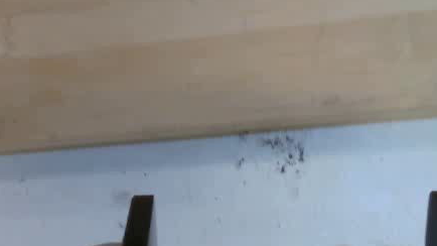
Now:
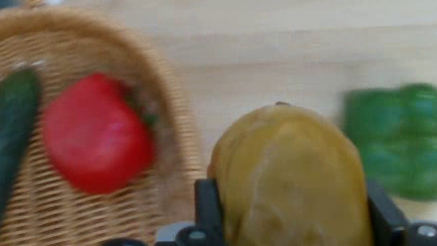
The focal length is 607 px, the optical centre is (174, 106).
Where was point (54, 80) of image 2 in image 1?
out of view
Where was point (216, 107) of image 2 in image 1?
out of view
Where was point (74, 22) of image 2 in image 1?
out of view
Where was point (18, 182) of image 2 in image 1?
out of view
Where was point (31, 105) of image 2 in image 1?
out of view
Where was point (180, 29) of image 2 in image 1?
out of view
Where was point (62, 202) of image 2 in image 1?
out of view
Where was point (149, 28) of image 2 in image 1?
out of view
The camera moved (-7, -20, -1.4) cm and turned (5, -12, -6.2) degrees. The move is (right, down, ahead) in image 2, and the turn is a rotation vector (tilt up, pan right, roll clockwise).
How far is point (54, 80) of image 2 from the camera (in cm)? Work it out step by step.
In image 1: out of view, so can't triangulate
Depth by eye ≈ 45.2 cm
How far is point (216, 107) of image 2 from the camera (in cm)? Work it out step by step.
In image 1: out of view, so can't triangulate
Depth by eye ≈ 43.8 cm
